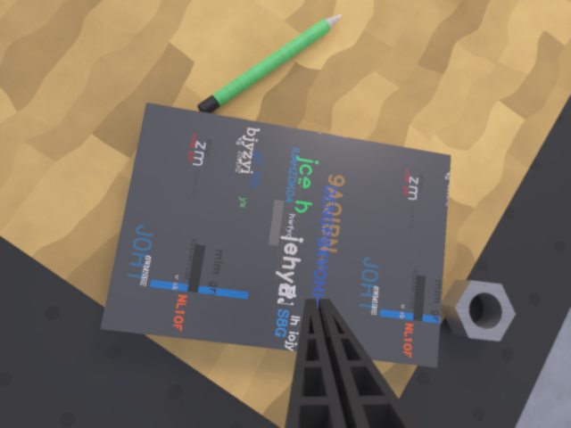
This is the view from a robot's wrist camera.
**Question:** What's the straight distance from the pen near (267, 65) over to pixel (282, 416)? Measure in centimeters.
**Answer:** Around 24.6 centimeters.

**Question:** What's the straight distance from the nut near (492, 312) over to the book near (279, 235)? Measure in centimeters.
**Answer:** Around 16.4 centimeters.

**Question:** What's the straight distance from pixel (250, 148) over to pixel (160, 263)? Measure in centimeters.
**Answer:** Around 9.2 centimeters.

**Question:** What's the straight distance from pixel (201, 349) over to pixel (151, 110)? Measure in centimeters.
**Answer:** Around 16.1 centimeters.

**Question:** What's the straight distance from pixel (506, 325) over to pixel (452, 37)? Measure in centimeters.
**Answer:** Around 22.7 centimeters.

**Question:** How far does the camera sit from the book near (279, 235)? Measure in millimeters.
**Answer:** Around 242 millimeters.

